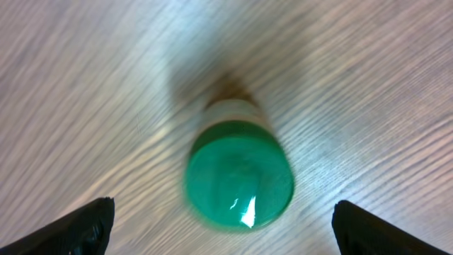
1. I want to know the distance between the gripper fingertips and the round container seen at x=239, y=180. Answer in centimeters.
approximately 3cm
